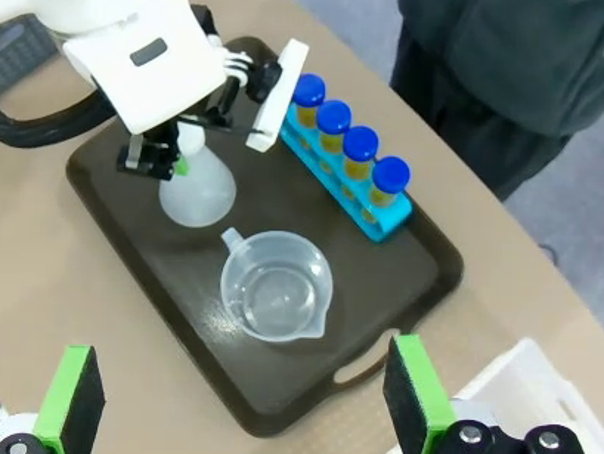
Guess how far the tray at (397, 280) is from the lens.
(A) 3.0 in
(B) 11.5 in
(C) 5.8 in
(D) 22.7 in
(D) 22.7 in
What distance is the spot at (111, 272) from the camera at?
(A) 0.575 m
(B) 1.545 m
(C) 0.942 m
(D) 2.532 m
(A) 0.575 m
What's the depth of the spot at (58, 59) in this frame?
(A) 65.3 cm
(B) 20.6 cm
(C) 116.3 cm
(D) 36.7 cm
(A) 65.3 cm
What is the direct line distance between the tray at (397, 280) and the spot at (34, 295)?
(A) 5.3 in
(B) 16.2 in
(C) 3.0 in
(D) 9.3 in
(B) 16.2 in
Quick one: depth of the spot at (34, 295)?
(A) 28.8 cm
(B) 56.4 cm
(B) 56.4 cm
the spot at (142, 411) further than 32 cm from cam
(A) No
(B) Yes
(B) Yes
